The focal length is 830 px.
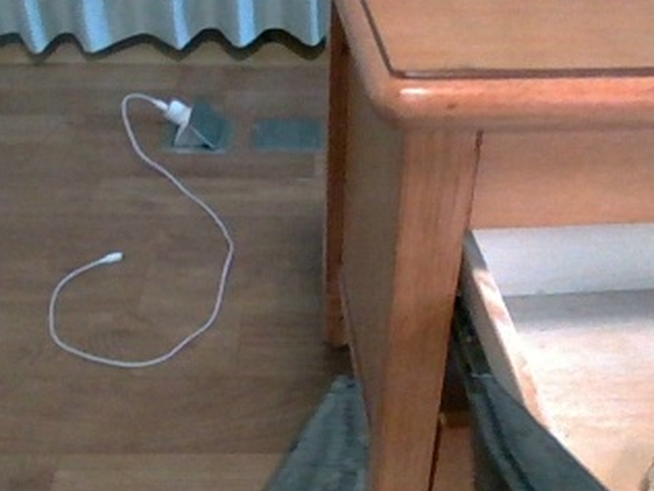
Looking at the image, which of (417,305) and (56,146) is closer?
(417,305)

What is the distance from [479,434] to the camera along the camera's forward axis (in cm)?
9.2

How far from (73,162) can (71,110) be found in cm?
21.0

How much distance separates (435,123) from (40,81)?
1.44 metres

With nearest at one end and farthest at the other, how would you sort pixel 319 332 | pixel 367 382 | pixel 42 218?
1. pixel 367 382
2. pixel 319 332
3. pixel 42 218

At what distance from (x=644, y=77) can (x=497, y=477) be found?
1.164 feet

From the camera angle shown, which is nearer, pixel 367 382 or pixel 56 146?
pixel 367 382

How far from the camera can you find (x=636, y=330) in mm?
548

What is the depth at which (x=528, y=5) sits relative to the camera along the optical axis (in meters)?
0.47

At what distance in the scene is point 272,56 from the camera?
1.76 m

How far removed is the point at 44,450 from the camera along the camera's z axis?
863 millimetres

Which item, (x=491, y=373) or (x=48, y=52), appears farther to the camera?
(x=48, y=52)

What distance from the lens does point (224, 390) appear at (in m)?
0.94

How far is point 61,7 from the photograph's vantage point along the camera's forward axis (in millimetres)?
1708

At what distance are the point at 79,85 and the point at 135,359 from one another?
0.84 m

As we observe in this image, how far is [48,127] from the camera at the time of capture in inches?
58.51

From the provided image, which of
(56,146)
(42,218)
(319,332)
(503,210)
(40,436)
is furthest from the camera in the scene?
(56,146)

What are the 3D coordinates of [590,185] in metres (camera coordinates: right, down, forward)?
(0.139, -0.032, 0.436)

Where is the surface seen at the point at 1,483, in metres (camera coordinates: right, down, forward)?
(-0.329, 0.240, 0.827)

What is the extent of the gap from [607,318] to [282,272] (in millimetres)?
621

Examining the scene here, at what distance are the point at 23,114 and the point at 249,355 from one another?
0.81 metres

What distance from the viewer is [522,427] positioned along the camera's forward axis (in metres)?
0.09

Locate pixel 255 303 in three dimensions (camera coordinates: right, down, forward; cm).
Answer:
(-9.2, 7.5, 106.8)
